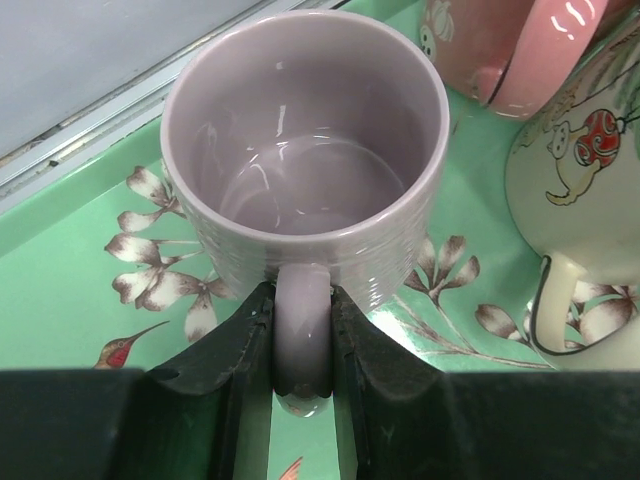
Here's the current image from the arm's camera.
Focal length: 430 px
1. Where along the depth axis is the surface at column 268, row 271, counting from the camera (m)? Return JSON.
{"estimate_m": 0.134}
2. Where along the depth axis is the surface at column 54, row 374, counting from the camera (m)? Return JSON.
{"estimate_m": 0.033}
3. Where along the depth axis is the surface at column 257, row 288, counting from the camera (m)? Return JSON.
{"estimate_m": 0.135}
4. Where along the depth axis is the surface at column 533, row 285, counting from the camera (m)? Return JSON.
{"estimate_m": 0.216}
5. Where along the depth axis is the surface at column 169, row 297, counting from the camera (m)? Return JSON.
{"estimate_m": 0.219}
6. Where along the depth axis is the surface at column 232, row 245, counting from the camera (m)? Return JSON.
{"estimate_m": 0.128}
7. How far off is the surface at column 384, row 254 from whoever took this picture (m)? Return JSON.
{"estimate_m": 0.136}
